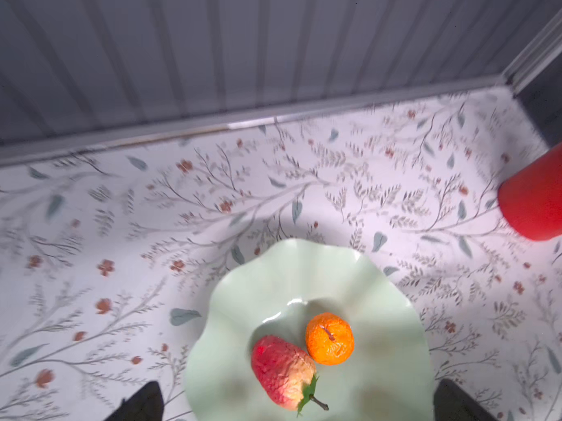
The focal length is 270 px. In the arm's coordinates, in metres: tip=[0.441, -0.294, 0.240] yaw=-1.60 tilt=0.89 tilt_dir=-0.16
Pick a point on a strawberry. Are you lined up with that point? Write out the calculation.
Strawberry: at (282, 365)
Where the gripper would land, going straight down: (264, 378)
Offset right in the picture ≈ 0.016 m
Offset up in the picture ≈ 0.010 m
Picture right, in the arm's axes = (cos(yaw), sin(yaw)) = (cos(-1.60), sin(-1.60)) = (-0.029, -1.000)
Picture up, in the arm's axes = (-sin(yaw), cos(yaw)) = (1.000, -0.029)
Move = offset right × picture right + offset up × picture up = 0.016 × (-0.029, -1.000) + 0.010 × (1.000, -0.029) = (0.010, -0.016) m
New position = tip + move = (0.441, -0.294) + (0.010, -0.016) = (0.451, -0.310) m
Length of the move = √(0.010² + (-0.016)²) = 0.019 m
Lined up (within 0.02 m)? 0.019 < 0.02, so yes
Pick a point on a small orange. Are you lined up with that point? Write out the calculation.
Small orange: at (328, 333)
Where the gripper would land, going straight down: (264, 378)
Offset right in the picture ≈ 0.063 m
Offset up in the picture ≈ 0.038 m
Picture right, in the arm's axes = (cos(yaw), sin(yaw)) = (cos(-1.60), sin(-1.60)) = (-0.029, -1.000)
Picture up, in the arm's axes = (-sin(yaw), cos(yaw)) = (1.000, -0.029)
Move = offset right × picture right + offset up × picture up = 0.063 × (-0.029, -1.000) + 0.038 × (1.000, -0.029) = (0.036, -0.064) m
New position = tip + move = (0.441, -0.294) + (0.036, -0.064) = (0.477, -0.358) m
Length of the move = √(0.036² + (-0.064)²) = 0.073 m
Lined up (within 0.02 m)? 0.073 ≥ 0.02, so no
